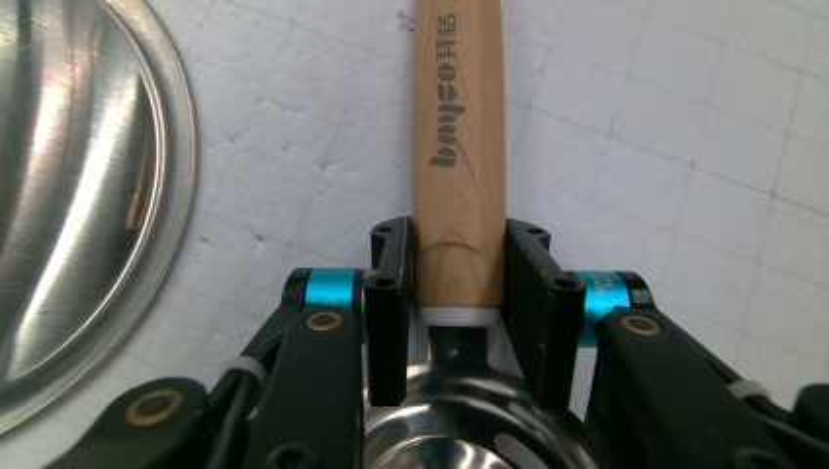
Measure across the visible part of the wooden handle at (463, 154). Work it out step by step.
Real size: about 1.9 cm
Opposite edges: (413, 154), (503, 154)
Size in pixels = 503 - 413 = 90 px
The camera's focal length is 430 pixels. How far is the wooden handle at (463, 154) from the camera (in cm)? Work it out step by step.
Distance from the camera = focal length * real size / size in pixels = 430 * 1.9 / 90 = 9.1 cm
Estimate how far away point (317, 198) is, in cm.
11.3
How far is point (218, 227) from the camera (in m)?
0.112
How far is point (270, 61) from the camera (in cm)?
11.9
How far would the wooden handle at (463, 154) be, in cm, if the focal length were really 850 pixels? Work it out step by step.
Distance from the camera = focal length * real size / size in pixels = 850 * 1.9 / 90 = 17.9 cm
